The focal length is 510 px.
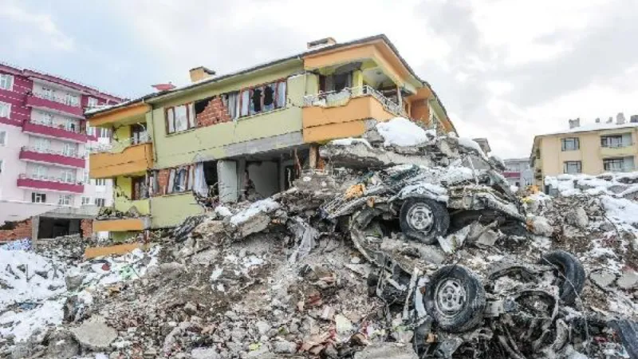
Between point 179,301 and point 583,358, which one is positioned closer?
point 583,358

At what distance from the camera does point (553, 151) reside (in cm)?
4825

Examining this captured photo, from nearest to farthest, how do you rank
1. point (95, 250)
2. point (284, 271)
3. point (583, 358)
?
1. point (583, 358)
2. point (284, 271)
3. point (95, 250)

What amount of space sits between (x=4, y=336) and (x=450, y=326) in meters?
8.73

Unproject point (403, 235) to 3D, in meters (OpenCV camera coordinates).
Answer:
(1.62, 1.08, 9.76)

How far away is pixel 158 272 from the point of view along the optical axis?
10805 millimetres

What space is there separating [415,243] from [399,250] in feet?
1.42

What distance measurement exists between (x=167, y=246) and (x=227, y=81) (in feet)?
26.6

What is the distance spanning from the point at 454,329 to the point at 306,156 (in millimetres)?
12296

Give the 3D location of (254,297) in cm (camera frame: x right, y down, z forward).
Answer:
(-117, 213, 910)

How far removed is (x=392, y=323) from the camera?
770 cm

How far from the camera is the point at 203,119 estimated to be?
20375 millimetres

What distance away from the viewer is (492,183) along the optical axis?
10.2 m

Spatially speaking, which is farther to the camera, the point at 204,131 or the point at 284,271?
the point at 204,131

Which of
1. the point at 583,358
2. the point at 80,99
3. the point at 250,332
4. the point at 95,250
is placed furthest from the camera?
the point at 80,99

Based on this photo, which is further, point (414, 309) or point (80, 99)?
point (80, 99)

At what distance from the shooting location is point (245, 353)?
24.5ft

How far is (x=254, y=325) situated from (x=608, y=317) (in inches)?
206

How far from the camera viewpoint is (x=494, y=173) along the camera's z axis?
10.4 metres

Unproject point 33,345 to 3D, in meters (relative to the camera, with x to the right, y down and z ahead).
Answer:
(-4.99, 2.90, 8.87)

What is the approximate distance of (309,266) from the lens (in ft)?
31.3

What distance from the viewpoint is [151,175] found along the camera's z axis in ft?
72.6

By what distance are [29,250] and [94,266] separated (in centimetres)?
1140
